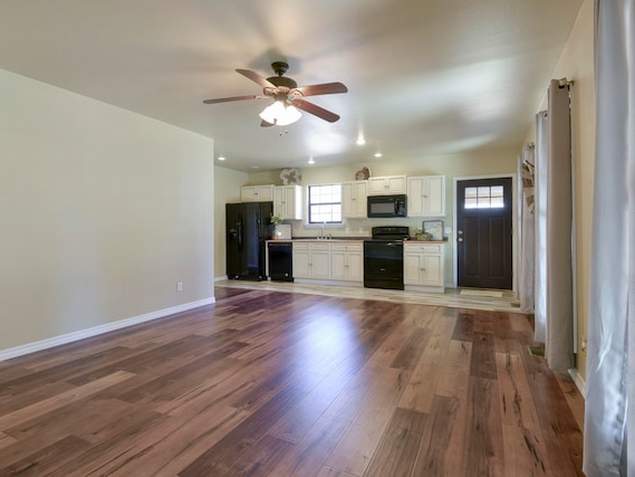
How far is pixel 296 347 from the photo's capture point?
335cm

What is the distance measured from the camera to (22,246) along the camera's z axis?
3199 millimetres

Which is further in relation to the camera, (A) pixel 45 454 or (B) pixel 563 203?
(B) pixel 563 203

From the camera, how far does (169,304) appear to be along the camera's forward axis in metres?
4.69

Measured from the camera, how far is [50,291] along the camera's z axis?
340 cm

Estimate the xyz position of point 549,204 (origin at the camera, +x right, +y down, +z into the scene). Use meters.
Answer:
(1.75, -0.25, 2.59)

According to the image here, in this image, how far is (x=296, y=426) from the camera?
2022 mm

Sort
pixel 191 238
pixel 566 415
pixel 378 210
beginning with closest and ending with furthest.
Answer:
pixel 566 415
pixel 191 238
pixel 378 210

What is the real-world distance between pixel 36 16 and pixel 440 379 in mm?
3827

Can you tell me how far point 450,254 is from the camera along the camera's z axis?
663 cm

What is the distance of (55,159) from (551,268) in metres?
4.62

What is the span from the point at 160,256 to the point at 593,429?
14.9 ft

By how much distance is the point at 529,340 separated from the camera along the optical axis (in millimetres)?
3544

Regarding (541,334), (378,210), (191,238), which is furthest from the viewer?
(378,210)

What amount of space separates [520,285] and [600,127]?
3.63 m

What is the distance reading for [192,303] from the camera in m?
5.07

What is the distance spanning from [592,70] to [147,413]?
3.45 metres

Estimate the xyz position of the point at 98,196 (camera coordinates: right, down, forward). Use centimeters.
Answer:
(-247, -48, 383)

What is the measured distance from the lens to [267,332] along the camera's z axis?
3870 millimetres

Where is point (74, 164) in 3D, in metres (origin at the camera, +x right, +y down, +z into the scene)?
(-2.58, -0.78, 3.61)

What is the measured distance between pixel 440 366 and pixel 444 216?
4.18 meters

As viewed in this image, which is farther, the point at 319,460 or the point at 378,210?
the point at 378,210

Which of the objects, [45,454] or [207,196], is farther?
[207,196]
